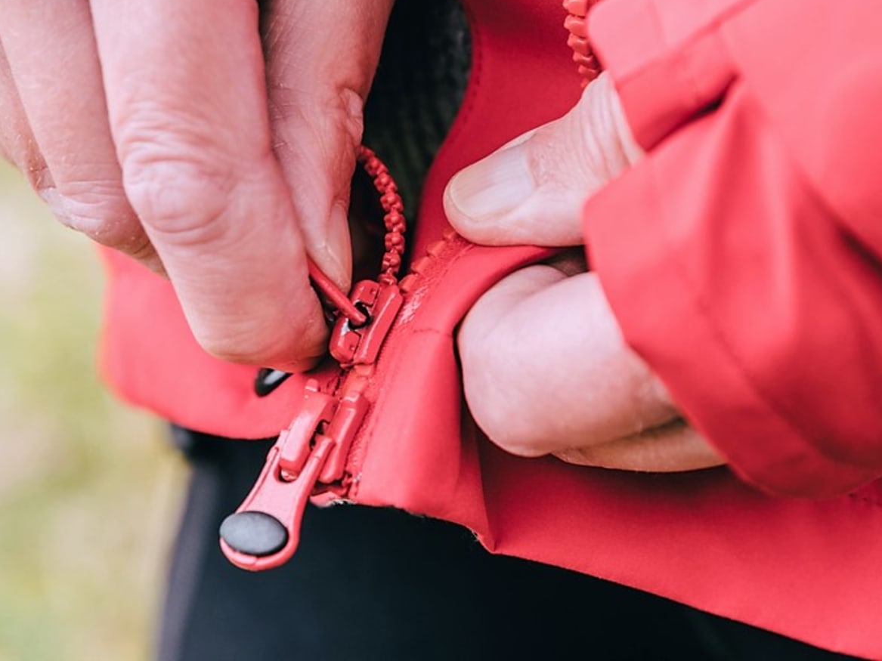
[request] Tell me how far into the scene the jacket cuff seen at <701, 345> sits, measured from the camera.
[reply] 13 inches
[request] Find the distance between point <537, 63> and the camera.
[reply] 16 inches
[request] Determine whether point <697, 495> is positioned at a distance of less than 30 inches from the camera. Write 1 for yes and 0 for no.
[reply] 1
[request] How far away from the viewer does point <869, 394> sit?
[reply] 13 inches
